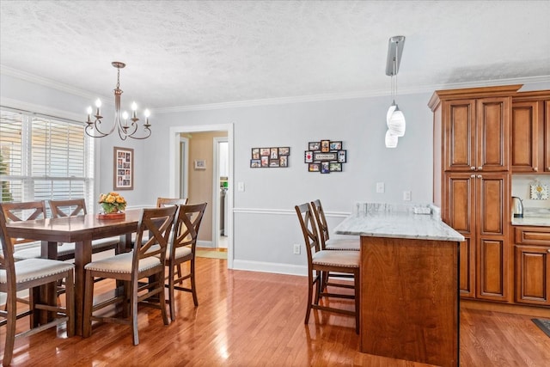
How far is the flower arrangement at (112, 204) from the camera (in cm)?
297.7
